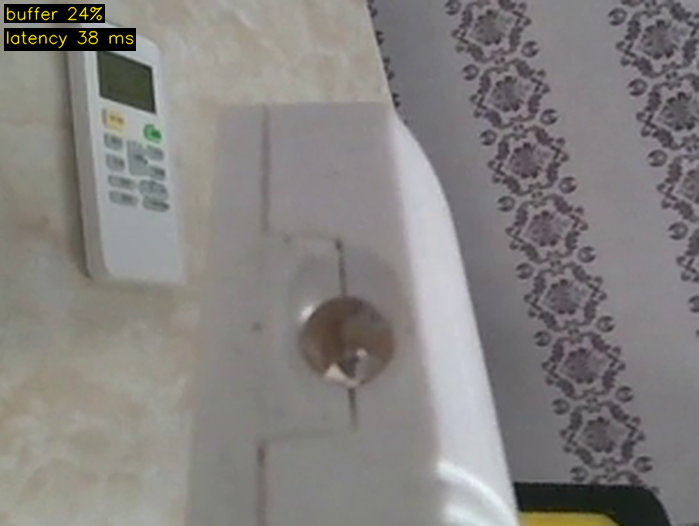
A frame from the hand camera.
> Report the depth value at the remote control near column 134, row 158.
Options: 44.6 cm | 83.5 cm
44.6 cm
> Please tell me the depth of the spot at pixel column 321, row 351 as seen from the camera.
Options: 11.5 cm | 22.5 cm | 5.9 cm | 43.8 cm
5.9 cm
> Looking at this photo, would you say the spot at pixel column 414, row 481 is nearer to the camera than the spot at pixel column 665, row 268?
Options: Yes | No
Yes
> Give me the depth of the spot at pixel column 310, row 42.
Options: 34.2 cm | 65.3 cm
65.3 cm
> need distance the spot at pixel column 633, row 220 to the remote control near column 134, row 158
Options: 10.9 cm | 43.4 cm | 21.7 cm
43.4 cm
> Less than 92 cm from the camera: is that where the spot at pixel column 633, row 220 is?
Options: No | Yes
Yes
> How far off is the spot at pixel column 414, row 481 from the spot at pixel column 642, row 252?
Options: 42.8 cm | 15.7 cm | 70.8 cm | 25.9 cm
70.8 cm
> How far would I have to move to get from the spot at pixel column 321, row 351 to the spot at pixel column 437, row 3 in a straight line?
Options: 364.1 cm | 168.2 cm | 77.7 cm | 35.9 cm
77.7 cm
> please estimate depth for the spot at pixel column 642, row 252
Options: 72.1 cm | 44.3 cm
72.1 cm
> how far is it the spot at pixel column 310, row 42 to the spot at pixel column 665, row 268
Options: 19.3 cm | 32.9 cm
32.9 cm
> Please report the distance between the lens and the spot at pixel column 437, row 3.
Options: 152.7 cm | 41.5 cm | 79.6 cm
79.6 cm
